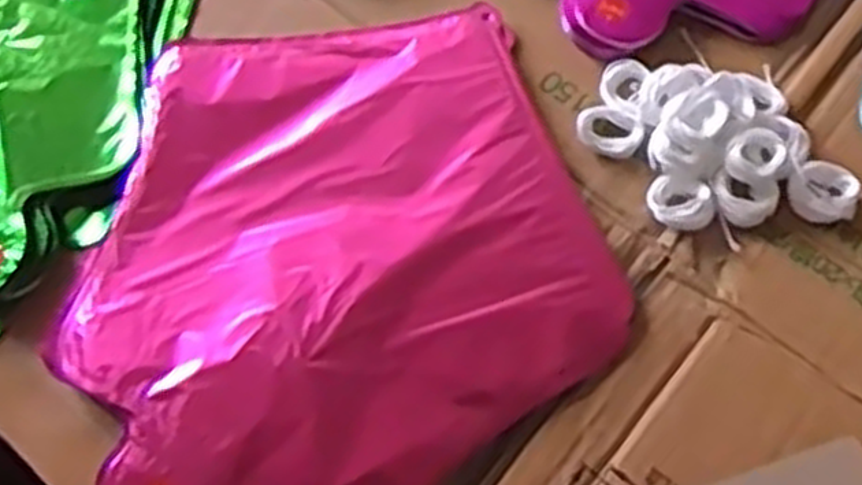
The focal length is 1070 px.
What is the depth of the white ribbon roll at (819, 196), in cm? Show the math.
Opposite edges: (786, 192), (861, 192)
True size ≈ 3.4 cm
Size in the image = 861 - 786 = 75 px
Depth = focal length · true size / size in the image = 1070 · 3.4 / 75 = 48.5 cm
